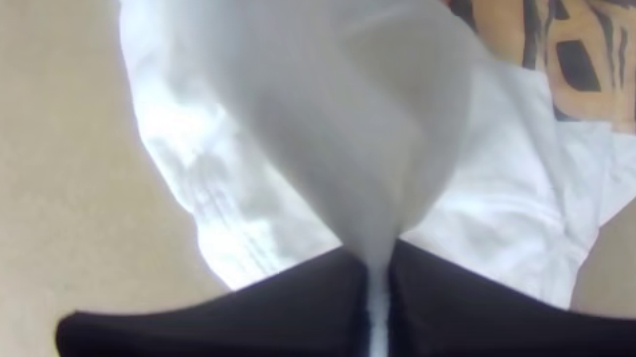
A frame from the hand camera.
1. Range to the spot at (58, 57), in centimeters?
13.9 centimeters
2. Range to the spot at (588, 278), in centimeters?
24.4 centimeters
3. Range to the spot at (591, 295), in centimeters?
24.4 centimeters
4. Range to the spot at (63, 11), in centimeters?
14.0 centimeters
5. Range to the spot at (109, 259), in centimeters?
14.0 centimeters
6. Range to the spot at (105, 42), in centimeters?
14.7 centimeters
